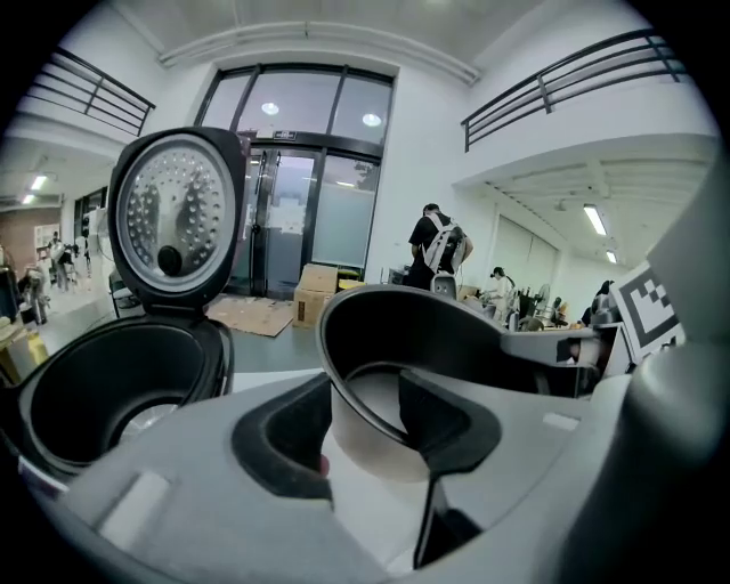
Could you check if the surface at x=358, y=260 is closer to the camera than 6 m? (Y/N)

Y

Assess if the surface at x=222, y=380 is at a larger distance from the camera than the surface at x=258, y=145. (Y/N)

N

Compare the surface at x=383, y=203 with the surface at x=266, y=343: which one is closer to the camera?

the surface at x=266, y=343

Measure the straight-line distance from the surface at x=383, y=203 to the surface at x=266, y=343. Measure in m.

2.33 m

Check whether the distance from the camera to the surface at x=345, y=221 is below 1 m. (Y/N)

N

